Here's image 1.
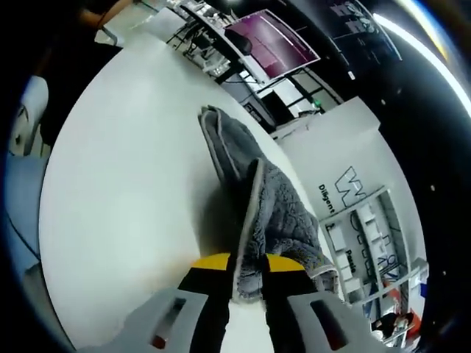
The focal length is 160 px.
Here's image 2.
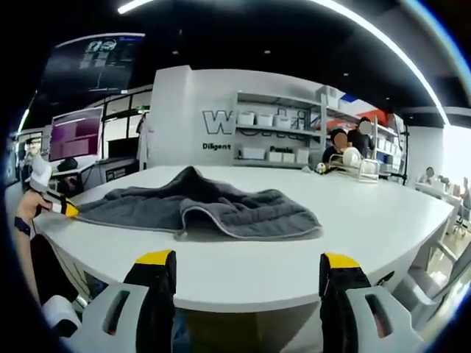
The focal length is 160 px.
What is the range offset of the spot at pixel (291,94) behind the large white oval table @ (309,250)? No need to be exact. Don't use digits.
two hundred fifty-four centimetres
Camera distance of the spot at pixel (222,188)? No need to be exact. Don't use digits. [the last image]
forty-three centimetres
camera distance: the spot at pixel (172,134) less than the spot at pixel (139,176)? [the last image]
no
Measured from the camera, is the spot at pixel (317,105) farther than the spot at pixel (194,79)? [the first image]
yes
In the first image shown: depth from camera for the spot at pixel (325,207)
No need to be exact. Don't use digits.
two hundred forty-four centimetres
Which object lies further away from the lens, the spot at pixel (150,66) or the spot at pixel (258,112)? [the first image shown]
the spot at pixel (258,112)
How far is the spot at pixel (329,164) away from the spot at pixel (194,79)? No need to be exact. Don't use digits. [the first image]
two hundred seventy-two centimetres
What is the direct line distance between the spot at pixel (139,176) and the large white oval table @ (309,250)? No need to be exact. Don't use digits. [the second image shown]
ninety-three centimetres
